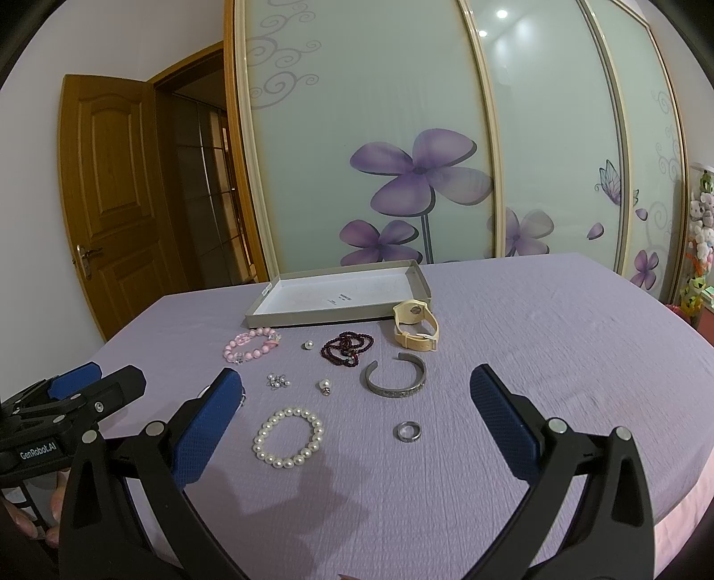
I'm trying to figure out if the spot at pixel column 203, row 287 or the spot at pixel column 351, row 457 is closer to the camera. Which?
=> spot at pixel column 351, row 457
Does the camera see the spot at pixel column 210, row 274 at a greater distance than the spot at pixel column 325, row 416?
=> yes
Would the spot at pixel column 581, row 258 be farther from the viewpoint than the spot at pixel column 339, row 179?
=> no
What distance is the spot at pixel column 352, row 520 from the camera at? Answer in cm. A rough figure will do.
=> 15
